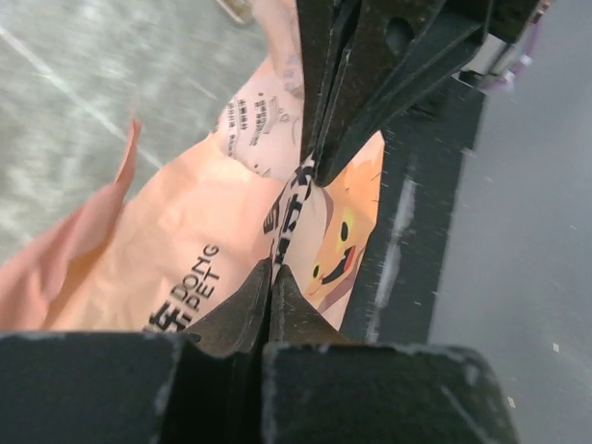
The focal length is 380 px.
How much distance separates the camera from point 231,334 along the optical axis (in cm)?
7.9

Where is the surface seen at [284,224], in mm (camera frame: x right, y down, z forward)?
(-4, 1, 139)

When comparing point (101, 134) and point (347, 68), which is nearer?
point (347, 68)

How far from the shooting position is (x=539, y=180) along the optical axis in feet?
1.27

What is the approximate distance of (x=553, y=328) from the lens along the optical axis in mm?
360

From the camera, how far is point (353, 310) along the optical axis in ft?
1.04

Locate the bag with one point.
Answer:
(175, 234)

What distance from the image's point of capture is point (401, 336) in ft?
1.06

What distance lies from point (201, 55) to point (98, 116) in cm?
10.2

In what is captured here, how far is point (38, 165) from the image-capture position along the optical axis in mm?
285

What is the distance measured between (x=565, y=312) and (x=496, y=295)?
0.08m

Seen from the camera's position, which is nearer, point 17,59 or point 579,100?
point 17,59

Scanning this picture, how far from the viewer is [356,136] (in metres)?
0.14

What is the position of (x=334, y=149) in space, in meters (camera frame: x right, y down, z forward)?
(0.014, -0.025, 0.134)

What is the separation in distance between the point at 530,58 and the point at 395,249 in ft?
0.90

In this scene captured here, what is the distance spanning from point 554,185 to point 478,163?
9.2 cm

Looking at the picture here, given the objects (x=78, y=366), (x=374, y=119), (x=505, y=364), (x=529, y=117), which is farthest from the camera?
(x=529, y=117)

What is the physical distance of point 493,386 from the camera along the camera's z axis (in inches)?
1.26
